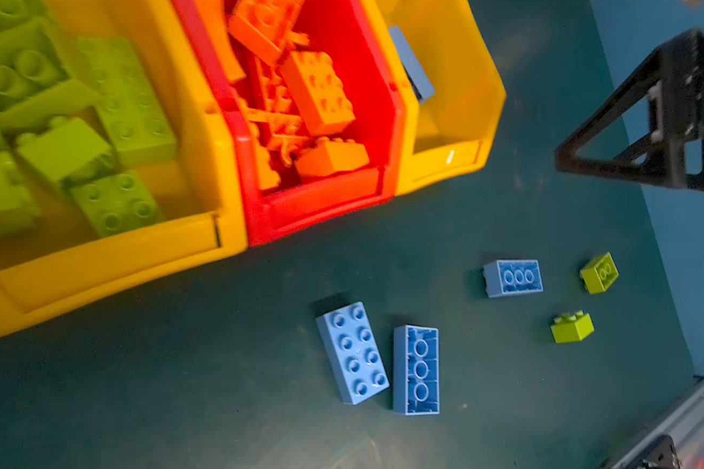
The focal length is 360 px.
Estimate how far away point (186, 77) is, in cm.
17.1
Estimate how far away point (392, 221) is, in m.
0.32
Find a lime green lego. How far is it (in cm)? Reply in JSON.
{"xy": [133, 117], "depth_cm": 20.3}
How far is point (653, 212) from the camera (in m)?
0.62
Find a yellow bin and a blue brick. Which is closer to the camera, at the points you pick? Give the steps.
Yellow bin: pixel (11, 283), depth ~ 15.2 cm
Blue brick: pixel (344, 327), depth ~ 25.7 cm
Depths: 15.2 < 25.7
Answer: yellow bin
